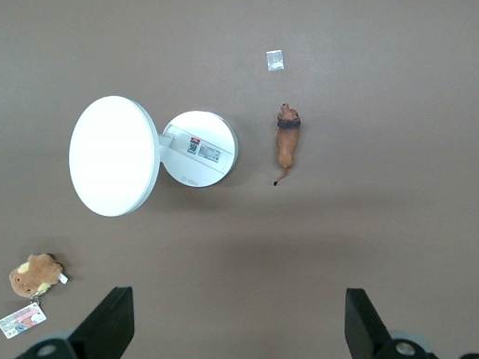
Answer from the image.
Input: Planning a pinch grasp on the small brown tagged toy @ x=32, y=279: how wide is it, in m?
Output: Approx. 0.06 metres.
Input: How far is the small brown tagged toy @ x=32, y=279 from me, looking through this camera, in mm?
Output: Approx. 592 millimetres.
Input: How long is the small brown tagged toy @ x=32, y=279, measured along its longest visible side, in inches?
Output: Approx. 3 inches.
